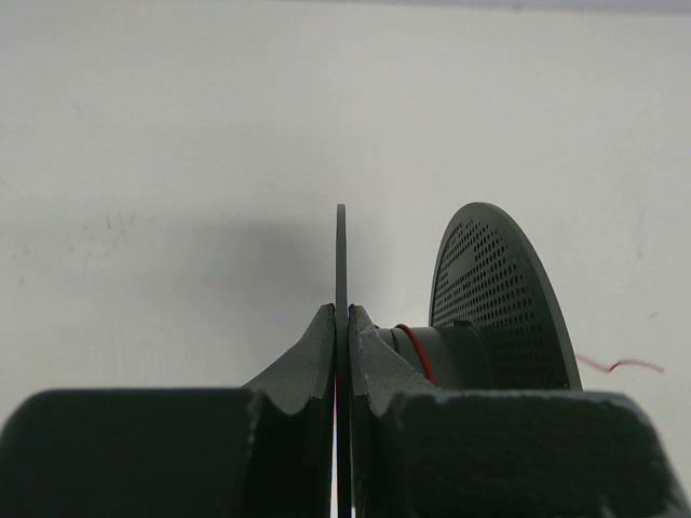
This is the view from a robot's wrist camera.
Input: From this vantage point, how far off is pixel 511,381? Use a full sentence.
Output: The camera sees pixel 511,381 at a depth of 139 mm.
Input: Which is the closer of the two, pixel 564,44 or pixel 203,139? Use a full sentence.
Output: Of pixel 564,44 and pixel 203,139, the lower depth value goes to pixel 203,139.
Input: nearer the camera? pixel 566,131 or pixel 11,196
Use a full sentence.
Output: Looking at pixel 566,131 and pixel 11,196, what sits nearer the lens is pixel 11,196.
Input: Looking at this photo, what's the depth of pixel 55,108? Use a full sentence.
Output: The distance from the camera to pixel 55,108 is 387 mm.
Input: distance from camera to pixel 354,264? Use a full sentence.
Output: Pixel 354,264 lies at roughly 412 mm from the camera.
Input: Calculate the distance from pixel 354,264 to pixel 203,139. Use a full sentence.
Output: distance from pixel 354,264 to pixel 203,139 is roughly 188 mm
